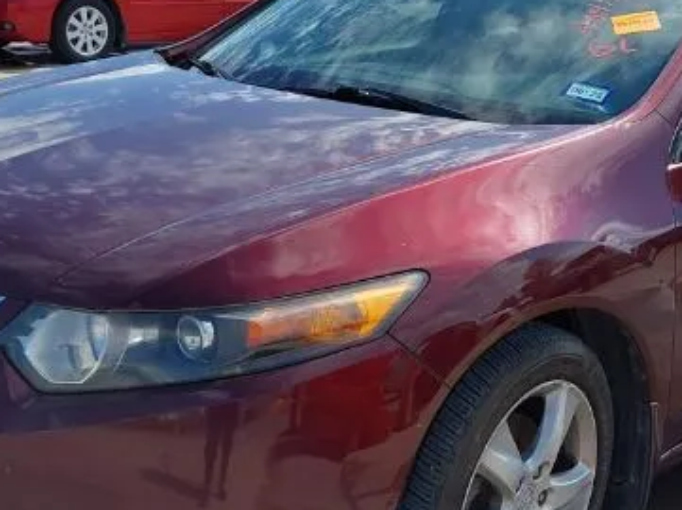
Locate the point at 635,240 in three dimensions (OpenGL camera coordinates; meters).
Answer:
(0.64, 0.03, -2.83)

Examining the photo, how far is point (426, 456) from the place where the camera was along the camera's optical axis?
2477 mm

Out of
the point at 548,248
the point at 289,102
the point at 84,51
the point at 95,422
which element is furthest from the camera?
the point at 84,51

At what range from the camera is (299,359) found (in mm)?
2293

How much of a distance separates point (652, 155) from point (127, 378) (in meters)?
1.34

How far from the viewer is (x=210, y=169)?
2715 mm

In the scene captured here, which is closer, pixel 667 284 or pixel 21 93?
pixel 667 284

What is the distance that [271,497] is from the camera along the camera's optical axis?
7.51 ft

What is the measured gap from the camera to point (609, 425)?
292 centimetres

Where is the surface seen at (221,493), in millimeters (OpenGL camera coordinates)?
(-204, -410, -2262)

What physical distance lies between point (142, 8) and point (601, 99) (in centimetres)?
1001

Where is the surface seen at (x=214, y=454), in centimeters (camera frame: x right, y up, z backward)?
(-21, -34, -224)

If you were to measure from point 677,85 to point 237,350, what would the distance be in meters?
1.38

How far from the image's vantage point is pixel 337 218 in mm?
2449

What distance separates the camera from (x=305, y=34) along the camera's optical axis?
12.3 feet

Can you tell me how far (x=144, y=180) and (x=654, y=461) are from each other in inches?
53.9

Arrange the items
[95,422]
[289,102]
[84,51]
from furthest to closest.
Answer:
[84,51], [289,102], [95,422]

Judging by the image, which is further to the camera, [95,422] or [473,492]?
[473,492]

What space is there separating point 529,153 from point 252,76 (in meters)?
1.05

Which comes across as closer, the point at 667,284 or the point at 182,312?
the point at 182,312

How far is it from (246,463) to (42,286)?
0.48m

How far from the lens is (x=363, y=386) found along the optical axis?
2.33m

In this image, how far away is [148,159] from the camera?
9.17 feet
